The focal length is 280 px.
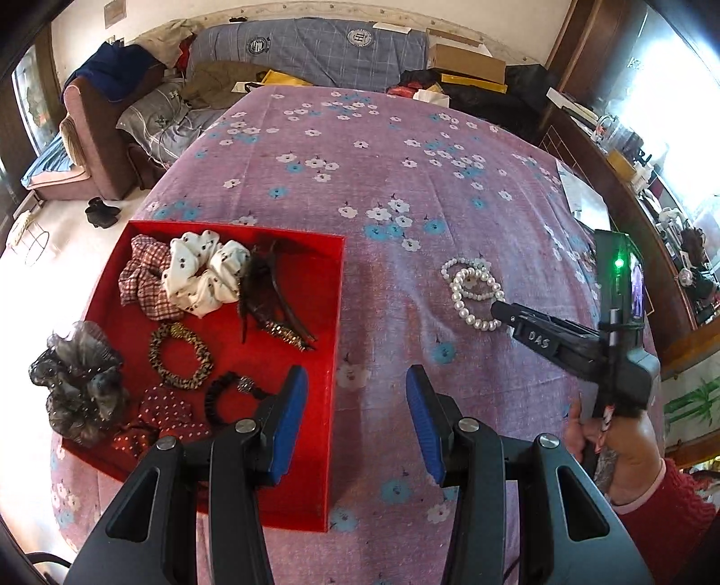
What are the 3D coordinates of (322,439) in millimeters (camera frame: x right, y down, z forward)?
(-27, 103, 187)

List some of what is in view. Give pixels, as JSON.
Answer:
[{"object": "windows", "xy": [675, 149]}]

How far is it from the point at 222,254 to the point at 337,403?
0.147m

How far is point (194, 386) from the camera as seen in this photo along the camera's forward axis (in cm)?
18.3

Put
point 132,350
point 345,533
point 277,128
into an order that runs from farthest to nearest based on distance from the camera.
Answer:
point 277,128
point 132,350
point 345,533

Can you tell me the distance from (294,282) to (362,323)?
0.236 ft

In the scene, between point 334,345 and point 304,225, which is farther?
point 304,225

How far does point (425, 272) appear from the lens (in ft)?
0.932

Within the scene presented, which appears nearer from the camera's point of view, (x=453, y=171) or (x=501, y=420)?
(x=501, y=420)

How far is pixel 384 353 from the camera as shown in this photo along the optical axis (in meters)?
0.234

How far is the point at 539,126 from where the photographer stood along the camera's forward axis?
964 mm

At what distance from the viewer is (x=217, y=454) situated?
62 millimetres

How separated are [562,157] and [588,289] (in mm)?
855

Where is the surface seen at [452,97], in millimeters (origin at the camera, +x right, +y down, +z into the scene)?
(404, -874, 906)

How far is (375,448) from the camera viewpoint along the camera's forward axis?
195 millimetres

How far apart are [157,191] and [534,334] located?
17.57 inches

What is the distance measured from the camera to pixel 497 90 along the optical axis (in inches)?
34.18

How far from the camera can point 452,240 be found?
31.2cm
